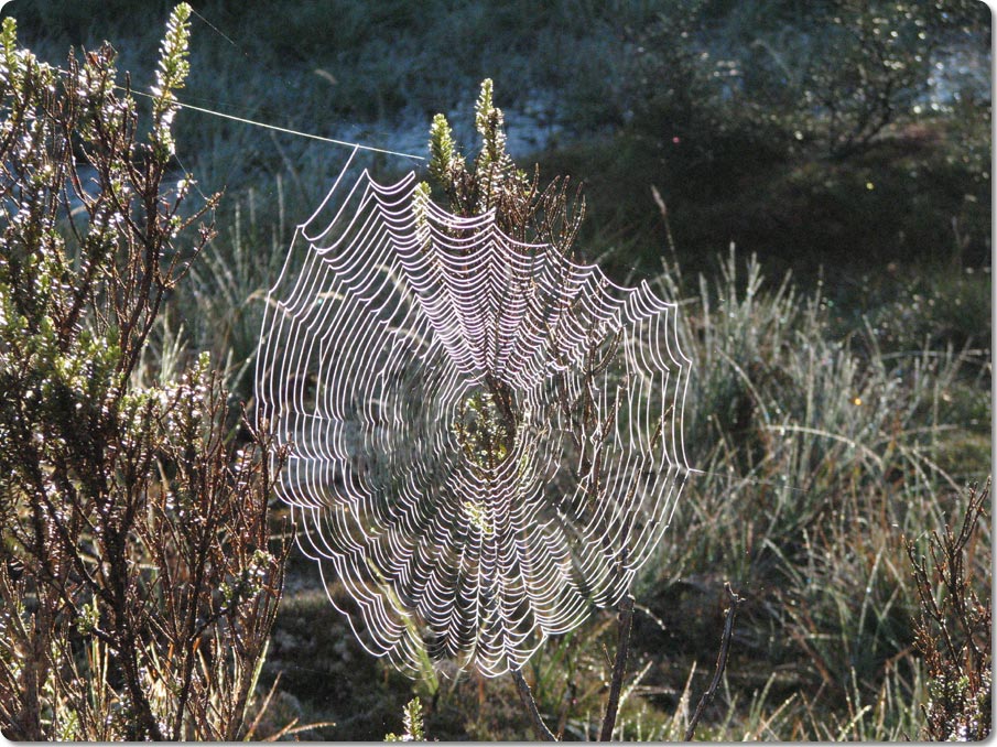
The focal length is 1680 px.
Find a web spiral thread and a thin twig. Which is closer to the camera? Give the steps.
Web spiral thread: at (468, 426), depth ~ 107.0 cm
Thin twig: at (531, 707), depth ~ 94.0 cm
Comparison: 94.0 < 107.0
Closer: thin twig
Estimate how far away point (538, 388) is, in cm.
109.2
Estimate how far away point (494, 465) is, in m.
1.073
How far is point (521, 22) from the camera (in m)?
1.470
